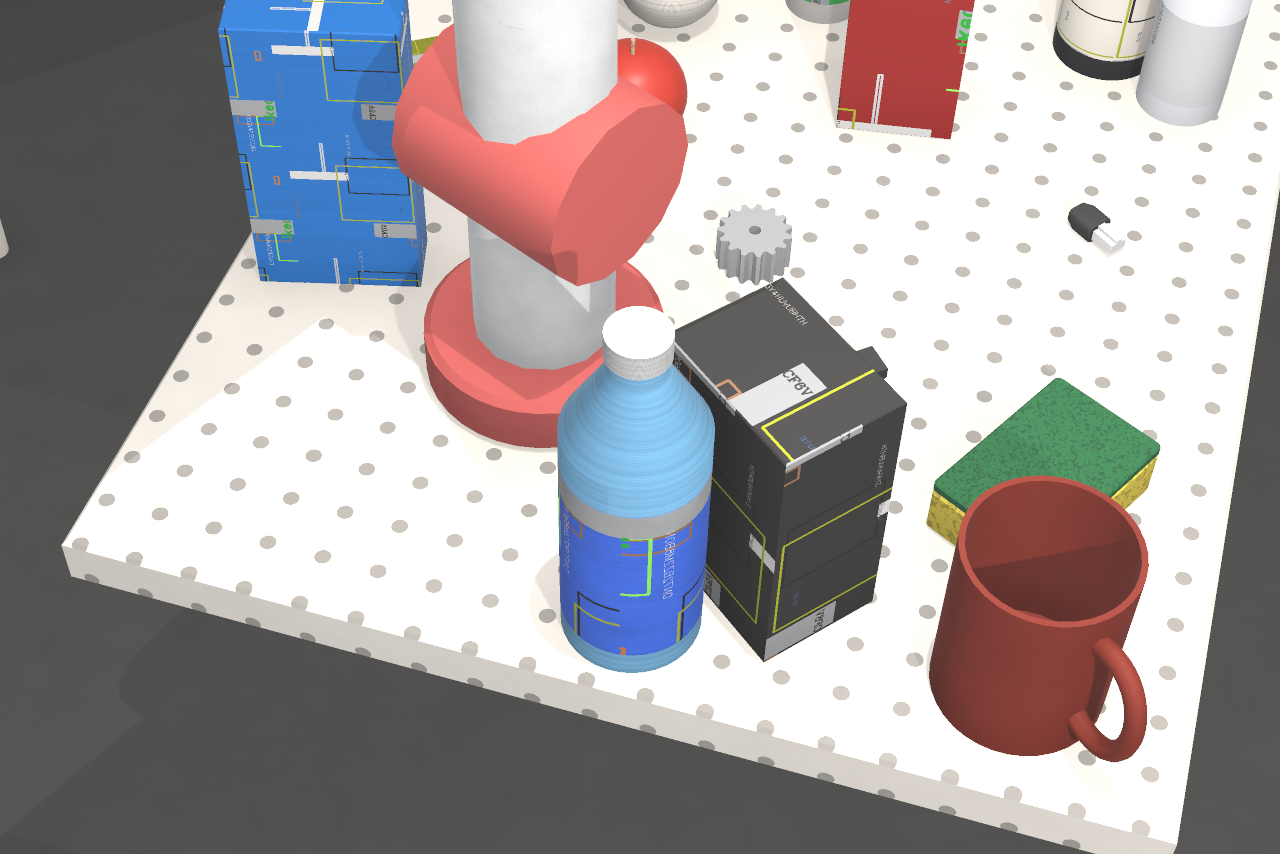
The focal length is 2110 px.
The box at pixel column 324, row 138 or the bottle at pixel column 634, row 500: which one is farther away from the camera?
The box.

Which is closer to the camera if you compare the mug at pixel column 1033, row 661 and the spot at pixel column 348, row 181?
The mug at pixel column 1033, row 661.

Range to the gear at pixel column 753, row 244?
116.0 cm.

What margin of depth does the spot at pixel column 933, row 363 have over the spot at pixel column 801, row 387?
21.2 cm.

